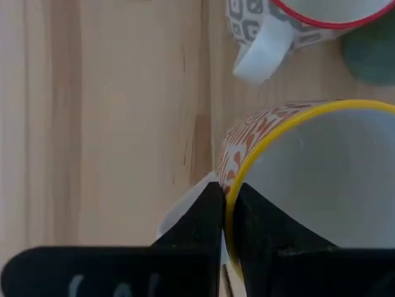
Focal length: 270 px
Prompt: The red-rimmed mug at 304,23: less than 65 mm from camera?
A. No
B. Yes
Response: A

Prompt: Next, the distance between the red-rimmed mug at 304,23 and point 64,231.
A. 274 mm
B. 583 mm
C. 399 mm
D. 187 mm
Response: A

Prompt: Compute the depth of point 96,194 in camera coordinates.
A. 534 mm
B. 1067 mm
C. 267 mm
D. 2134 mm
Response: C

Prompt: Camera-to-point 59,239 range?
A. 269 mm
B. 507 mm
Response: A

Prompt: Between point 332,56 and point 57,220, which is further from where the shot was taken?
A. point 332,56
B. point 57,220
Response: B

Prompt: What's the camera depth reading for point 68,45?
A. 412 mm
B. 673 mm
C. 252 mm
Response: C

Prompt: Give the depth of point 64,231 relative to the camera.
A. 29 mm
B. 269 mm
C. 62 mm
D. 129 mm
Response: B

